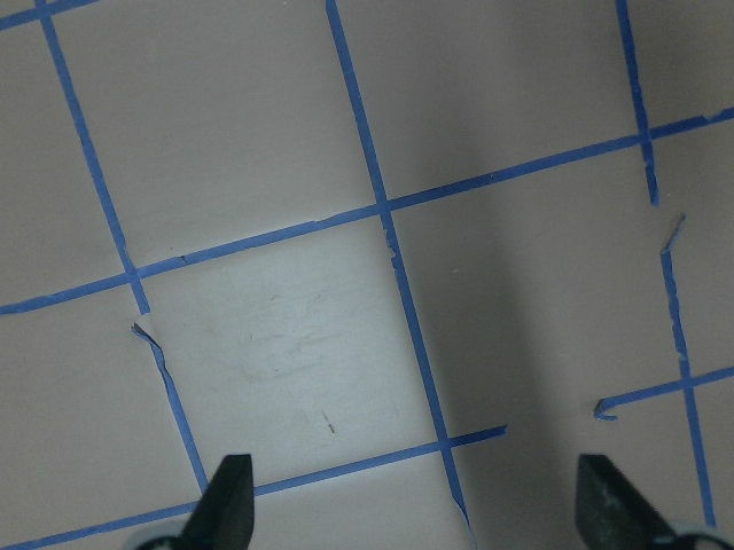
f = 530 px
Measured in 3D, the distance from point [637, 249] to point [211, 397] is 17 in.
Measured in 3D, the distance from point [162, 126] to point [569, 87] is 14 in.
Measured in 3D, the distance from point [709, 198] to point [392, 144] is 12 in.
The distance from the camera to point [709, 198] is 19 in.
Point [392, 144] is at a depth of 19 in.
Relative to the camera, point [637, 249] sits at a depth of 19 in.
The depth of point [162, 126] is 19 in.
